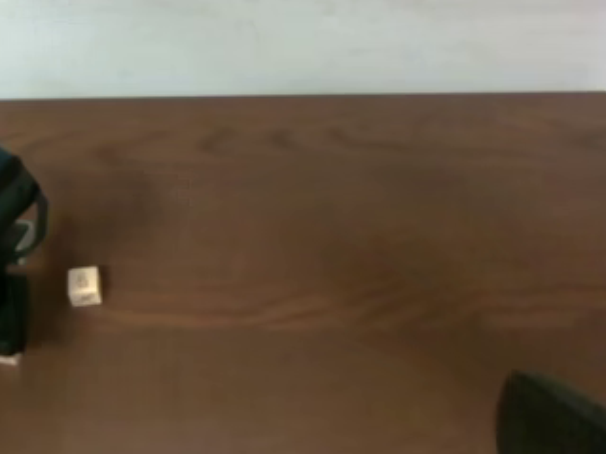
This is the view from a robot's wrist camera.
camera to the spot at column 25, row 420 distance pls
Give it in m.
0.56 m
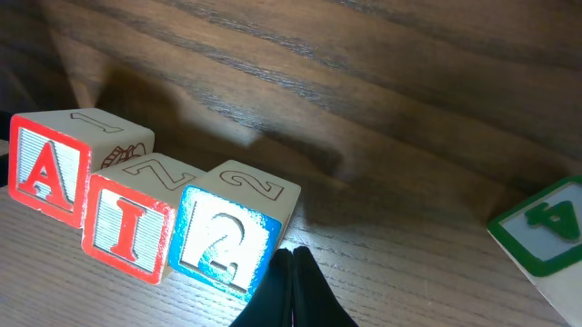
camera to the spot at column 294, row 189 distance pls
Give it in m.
0.10 m
